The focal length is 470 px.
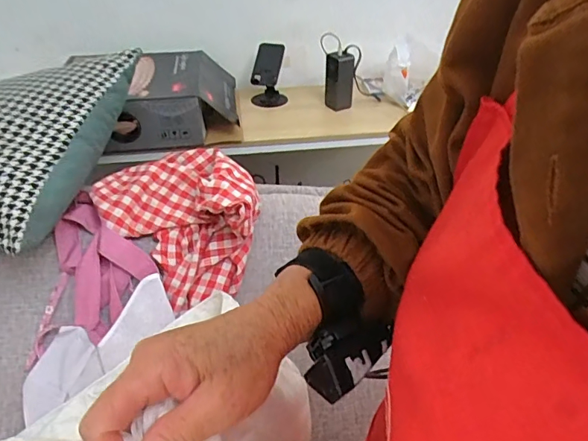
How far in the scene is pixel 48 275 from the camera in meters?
0.721

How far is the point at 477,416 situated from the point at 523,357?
33 millimetres

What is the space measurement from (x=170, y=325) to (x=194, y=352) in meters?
0.427

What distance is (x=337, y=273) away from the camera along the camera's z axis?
0.334 meters

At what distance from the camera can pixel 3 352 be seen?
708 millimetres

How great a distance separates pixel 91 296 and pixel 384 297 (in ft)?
1.639

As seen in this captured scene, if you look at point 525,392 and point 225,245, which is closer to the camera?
point 525,392

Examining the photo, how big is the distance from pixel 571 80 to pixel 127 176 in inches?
28.08

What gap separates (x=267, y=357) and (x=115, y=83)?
1.954ft

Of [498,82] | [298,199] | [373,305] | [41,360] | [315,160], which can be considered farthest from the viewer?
[315,160]

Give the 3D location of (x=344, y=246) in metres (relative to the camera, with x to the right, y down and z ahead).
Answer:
(0.037, 0.019, 0.341)

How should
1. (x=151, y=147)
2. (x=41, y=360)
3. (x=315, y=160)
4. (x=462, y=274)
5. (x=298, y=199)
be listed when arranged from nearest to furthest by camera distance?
(x=462, y=274), (x=41, y=360), (x=298, y=199), (x=151, y=147), (x=315, y=160)

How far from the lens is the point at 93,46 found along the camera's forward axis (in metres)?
1.409

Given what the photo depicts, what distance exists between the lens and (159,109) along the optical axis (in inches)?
36.78

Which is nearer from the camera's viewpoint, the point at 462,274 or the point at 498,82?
the point at 462,274

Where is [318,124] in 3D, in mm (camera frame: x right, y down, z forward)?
(57, -222, 1083)

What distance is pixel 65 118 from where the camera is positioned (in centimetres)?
68.1

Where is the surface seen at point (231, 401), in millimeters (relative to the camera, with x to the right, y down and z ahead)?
(-35, 102, 266)

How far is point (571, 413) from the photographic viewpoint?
6.22 inches

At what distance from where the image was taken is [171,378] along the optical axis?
0.883 feet

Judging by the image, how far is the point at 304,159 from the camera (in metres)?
1.328

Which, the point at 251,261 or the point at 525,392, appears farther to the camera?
the point at 251,261

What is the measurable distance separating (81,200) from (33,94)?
17.4 cm
